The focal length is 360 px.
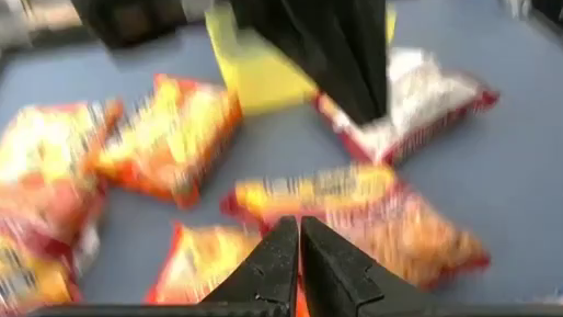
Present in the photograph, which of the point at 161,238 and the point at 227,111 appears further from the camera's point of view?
the point at 227,111

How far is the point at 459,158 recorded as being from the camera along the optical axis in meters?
0.313

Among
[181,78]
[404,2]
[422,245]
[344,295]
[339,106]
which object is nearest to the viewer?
[344,295]

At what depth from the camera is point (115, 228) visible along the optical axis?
294 millimetres

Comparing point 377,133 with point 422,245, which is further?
point 377,133

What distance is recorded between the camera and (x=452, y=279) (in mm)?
238

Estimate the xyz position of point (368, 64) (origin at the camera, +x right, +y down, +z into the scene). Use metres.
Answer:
(0.036, -0.039, 0.150)

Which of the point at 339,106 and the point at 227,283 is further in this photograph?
the point at 339,106

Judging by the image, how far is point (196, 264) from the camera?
0.225m

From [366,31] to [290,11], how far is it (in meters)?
0.032

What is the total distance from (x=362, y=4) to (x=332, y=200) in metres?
0.114

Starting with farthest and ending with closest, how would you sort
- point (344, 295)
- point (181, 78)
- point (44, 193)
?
point (181, 78)
point (44, 193)
point (344, 295)

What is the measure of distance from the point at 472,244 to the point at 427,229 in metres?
0.030

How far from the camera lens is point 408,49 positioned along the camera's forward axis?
0.441 metres

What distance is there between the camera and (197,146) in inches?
12.21

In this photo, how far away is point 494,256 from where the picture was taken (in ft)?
0.812

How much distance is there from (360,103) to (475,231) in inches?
6.80

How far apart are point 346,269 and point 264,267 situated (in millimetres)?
16

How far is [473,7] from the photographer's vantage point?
0.499 metres

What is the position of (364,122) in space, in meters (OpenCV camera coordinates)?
(0.036, -0.016, 0.157)

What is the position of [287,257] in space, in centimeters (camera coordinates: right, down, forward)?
(0.1, 2.1, 7.6)

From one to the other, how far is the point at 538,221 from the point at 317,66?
0.219m

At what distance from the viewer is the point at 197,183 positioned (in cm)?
30.3
